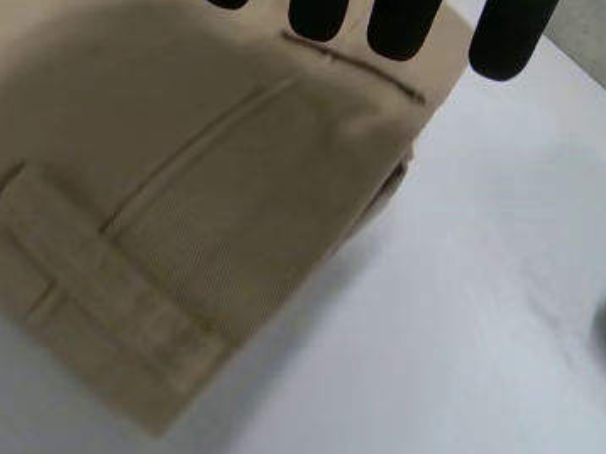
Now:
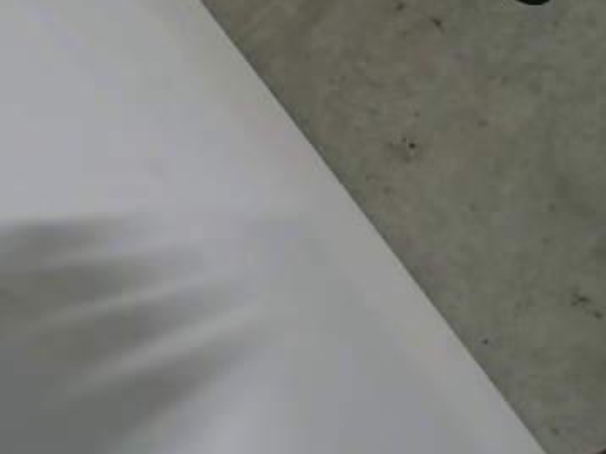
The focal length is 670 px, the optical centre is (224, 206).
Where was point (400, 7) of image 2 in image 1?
out of view
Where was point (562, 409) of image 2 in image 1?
out of view
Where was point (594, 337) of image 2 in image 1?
out of view
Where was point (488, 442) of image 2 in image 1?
out of view
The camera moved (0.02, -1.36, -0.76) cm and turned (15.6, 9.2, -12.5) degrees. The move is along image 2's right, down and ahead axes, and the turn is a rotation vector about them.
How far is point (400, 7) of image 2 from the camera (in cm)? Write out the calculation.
Same point in image 1: out of view, so can't triangulate
Estimated depth ~ 64.2 cm
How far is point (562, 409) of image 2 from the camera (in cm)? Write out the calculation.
Same point in image 1: out of view, so can't triangulate
Estimated depth ~ 58.9 cm
